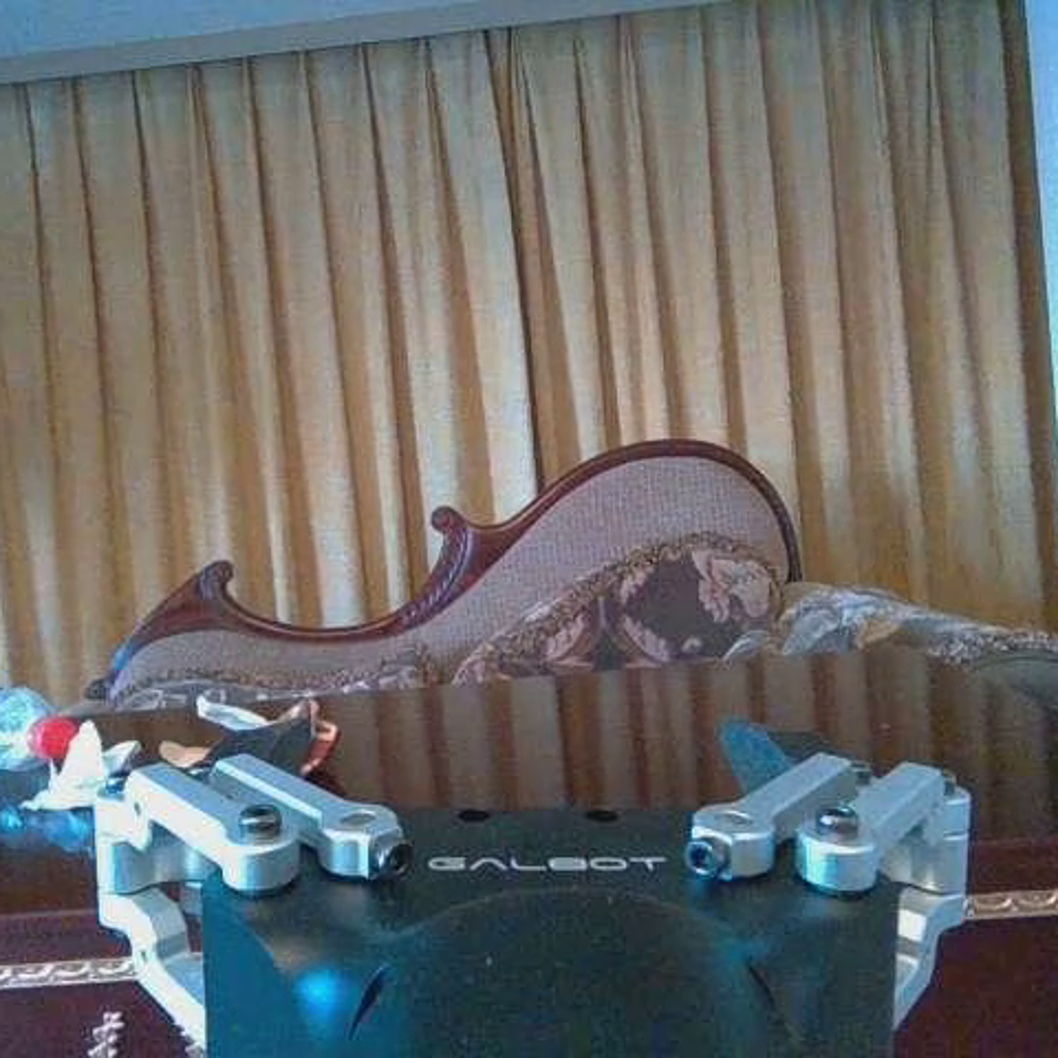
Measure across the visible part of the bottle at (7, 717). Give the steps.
Real size ≈ 6.7 cm
Edges: (7, 688), (7, 770)
Size in pixels = 770 - 688 = 82 px
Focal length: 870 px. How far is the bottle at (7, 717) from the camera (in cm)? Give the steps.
Distance = focal length * real size / size in pixels = 870 * 6.7 / 82 = 71.1 cm
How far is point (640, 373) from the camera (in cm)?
258.0
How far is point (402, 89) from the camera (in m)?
2.53
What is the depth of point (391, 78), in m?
2.53
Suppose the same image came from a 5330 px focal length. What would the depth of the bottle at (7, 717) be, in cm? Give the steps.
Distance = focal length * real size / size in pixels = 5330 * 6.7 / 82 = 435.5 cm
